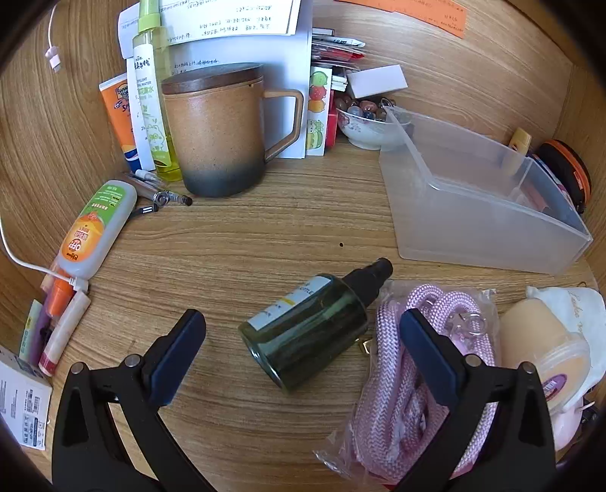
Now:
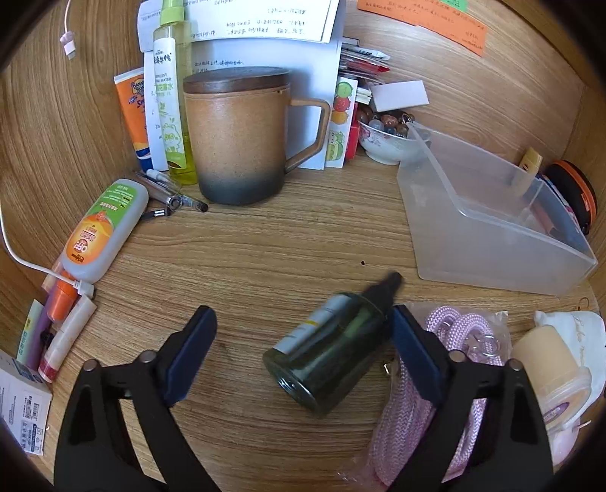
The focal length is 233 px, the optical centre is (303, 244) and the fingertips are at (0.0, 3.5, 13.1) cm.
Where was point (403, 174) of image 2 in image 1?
[385, 158]
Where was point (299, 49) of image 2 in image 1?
[270, 43]
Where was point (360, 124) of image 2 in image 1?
[339, 111]
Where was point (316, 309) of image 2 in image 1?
[293, 290]
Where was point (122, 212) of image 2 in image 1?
[112, 210]
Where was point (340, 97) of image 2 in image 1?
[316, 86]
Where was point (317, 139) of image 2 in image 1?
[294, 128]
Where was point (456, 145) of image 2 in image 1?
[441, 128]
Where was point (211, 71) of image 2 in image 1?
[190, 71]
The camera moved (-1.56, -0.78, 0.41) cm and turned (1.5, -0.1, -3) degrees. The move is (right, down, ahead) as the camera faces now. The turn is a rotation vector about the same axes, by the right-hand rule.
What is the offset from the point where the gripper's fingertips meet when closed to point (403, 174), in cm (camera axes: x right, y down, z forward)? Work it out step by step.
In image 1: (385, 158)
Lens distortion: too large to triangulate
Depth by eye ≈ 23.1 cm
Right of the camera ≈ 11.0 cm
Down from the camera ≈ -7.7 cm
Offset = (right, down, depth) - fingertips = (11.0, -7.7, 23.1) - (0.0, 3.5, 13.1) = (11.0, -11.2, 10.0) cm
Would the fingertips close on that exact spot? no
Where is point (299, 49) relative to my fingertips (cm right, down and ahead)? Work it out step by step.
In image 1: (270, 43)
Lens distortion: too large to triangulate
Depth by eye ≈ 15.4 cm
Right of the camera ≈ -0.3 cm
Down from the camera ≈ -17.5 cm
Offset = (right, down, depth) - fingertips = (-0.3, -17.5, 15.4) - (0.0, 3.5, 13.1) = (-0.3, -21.0, 2.3) cm
Would the fingertips close on that exact spot? no
